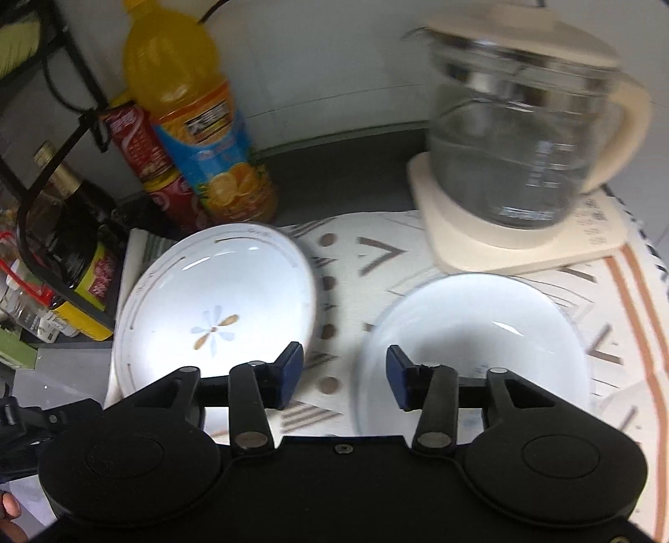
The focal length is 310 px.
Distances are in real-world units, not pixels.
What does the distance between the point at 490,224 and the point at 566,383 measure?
13.6cm

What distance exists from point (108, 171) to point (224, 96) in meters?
0.20

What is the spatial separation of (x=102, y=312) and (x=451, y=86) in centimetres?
34.0

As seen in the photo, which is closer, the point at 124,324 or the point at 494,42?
the point at 494,42

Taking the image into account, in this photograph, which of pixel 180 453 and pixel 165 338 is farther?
pixel 165 338

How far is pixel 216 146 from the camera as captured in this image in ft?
0.77

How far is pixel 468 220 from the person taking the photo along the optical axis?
232 mm

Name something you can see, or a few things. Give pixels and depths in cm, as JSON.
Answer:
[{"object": "plain white bowl", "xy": [472, 334], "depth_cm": 22.3}, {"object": "flowered plate", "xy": [217, 309], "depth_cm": 27.6}, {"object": "patterned cloth", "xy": [346, 267], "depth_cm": 27.7}]

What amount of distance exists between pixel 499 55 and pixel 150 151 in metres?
0.31

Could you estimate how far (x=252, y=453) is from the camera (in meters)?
0.05

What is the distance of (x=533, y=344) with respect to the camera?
20.4cm

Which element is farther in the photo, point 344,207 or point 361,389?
point 344,207

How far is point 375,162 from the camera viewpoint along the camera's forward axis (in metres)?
0.33

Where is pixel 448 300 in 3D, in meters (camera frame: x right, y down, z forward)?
(0.079, 0.019, 0.222)

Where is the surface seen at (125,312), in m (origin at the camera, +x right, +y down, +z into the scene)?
(-0.211, 0.036, 0.248)

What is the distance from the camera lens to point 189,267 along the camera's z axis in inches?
11.17

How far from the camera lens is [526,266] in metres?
0.23

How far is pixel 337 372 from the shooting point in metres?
0.23
